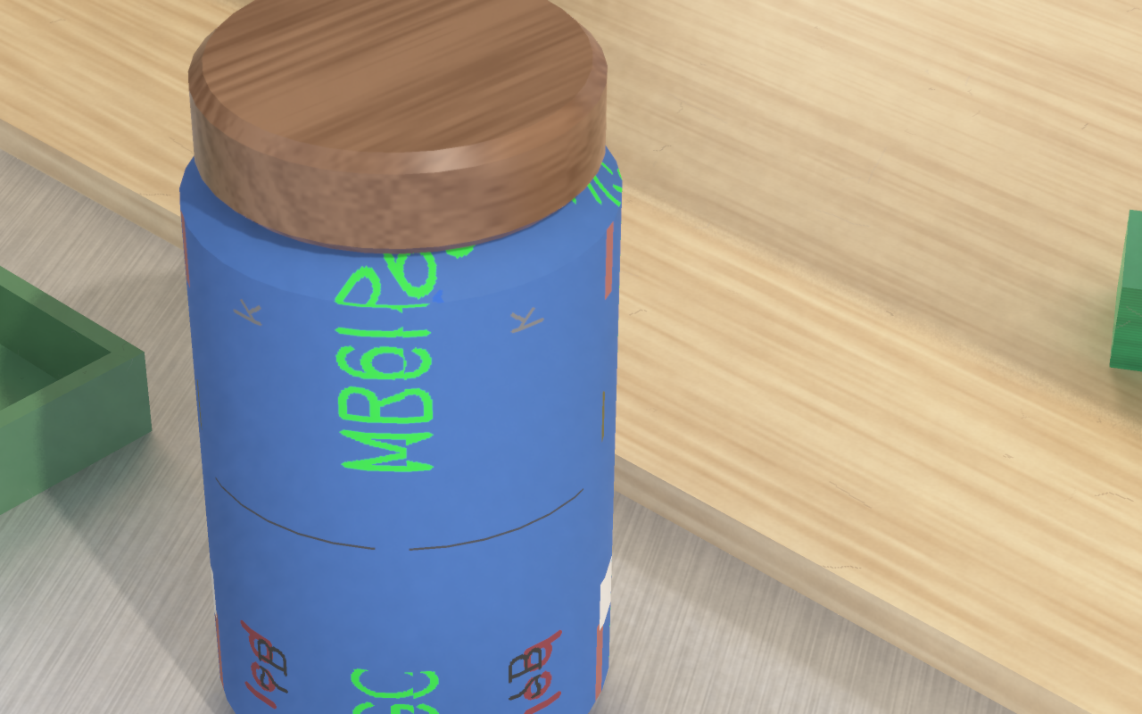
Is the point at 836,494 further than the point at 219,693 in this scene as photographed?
Yes

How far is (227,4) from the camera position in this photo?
1.917 ft

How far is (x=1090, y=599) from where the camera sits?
16.32 inches

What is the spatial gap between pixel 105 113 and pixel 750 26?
0.14m

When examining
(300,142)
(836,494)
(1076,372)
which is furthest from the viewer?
(1076,372)

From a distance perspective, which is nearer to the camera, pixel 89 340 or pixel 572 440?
pixel 572 440

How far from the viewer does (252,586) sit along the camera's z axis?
1.213 ft

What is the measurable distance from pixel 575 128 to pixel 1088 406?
158 millimetres

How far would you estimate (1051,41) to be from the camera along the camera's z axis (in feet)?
1.88

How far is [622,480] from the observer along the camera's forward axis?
447 mm

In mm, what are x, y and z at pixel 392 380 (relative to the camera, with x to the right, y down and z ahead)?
(-23, 3, 339)

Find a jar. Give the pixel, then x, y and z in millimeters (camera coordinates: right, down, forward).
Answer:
(405, 354), at (-22, 0, 336)

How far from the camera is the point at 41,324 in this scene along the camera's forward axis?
465 mm

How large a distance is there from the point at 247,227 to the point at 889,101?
0.24 meters

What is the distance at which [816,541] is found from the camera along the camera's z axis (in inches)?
16.77

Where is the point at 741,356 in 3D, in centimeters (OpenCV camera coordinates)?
(3.1, 0.0, 47.0)

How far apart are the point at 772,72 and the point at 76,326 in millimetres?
176

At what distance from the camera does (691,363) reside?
468 millimetres
